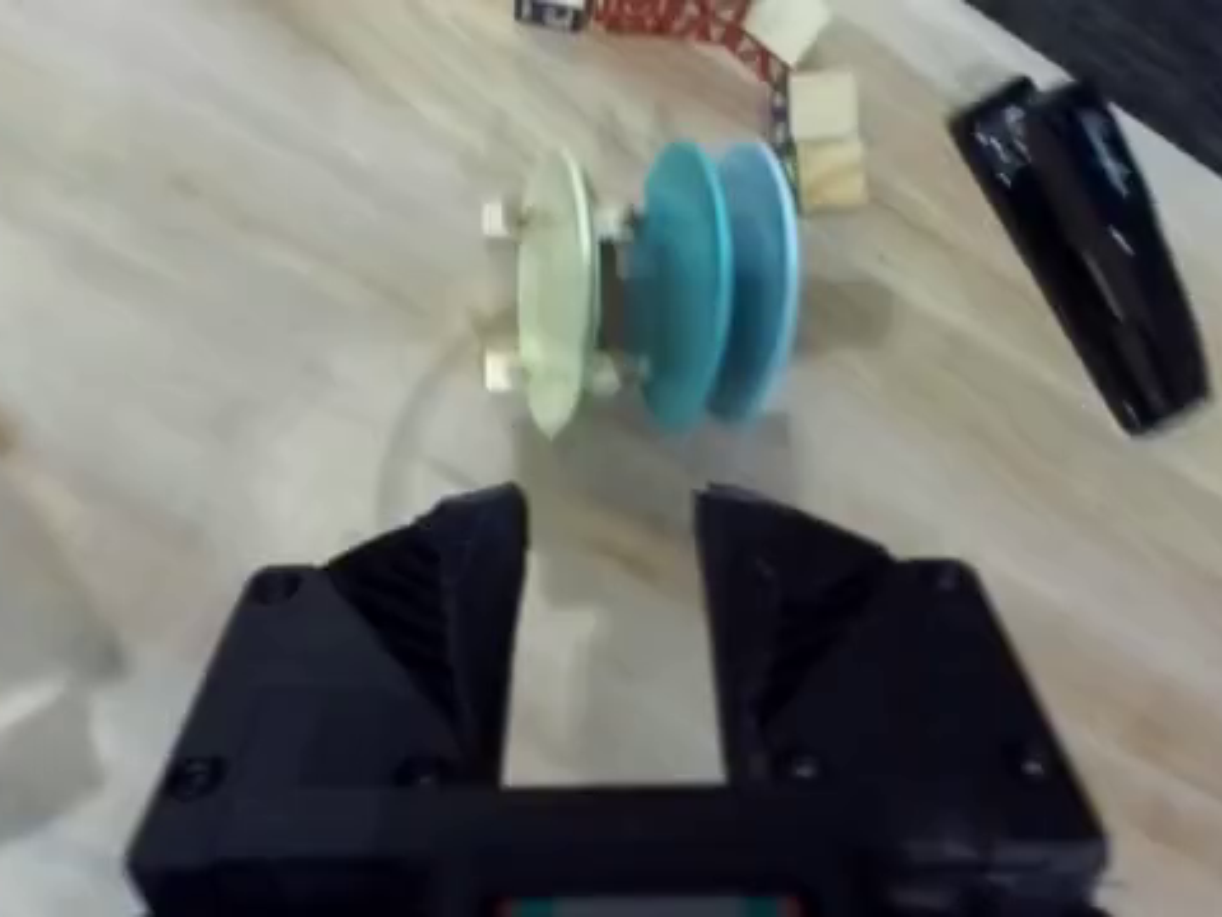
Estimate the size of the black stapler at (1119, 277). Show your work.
Actual span ≈ 17.1 cm
Endpoints: (1008, 84), (1194, 406)
Apparent span = √((1194 − 1008)² + (406 − 84)²) = 372 px
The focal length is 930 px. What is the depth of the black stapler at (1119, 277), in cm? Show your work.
Distance from the camera = focal length × actual span ÷ apparent span = 930 × 17.1 ÷ 372 = 42.8 cm
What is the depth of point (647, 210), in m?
0.399
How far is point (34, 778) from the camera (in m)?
0.429
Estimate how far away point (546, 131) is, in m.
0.423
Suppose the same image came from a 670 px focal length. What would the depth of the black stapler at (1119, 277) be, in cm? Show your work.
Distance from the camera = focal length × actual span ÷ apparent span = 670 × 17.1 ÷ 372 = 30.8 cm
